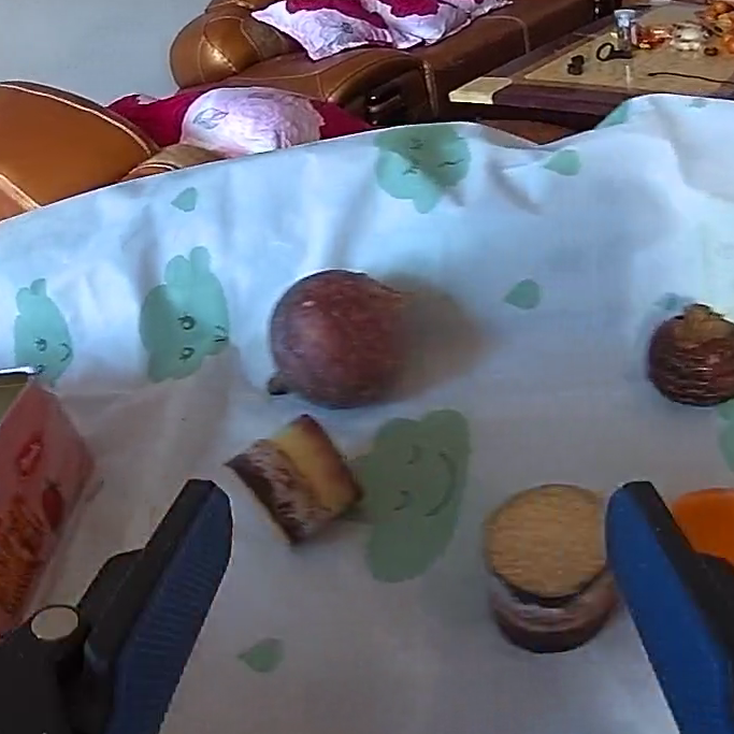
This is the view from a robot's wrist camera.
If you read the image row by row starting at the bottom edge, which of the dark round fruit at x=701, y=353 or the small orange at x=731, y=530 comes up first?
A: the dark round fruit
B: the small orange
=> B: the small orange
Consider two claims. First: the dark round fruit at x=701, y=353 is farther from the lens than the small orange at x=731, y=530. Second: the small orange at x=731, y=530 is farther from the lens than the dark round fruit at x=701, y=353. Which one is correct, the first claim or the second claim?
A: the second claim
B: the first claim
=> B: the first claim
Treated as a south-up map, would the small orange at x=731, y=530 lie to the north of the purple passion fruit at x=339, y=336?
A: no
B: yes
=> B: yes
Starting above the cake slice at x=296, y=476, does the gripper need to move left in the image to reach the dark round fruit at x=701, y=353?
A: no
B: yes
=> A: no
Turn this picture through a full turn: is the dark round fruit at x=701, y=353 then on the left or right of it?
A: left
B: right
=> B: right
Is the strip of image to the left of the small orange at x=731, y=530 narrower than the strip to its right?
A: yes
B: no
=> B: no
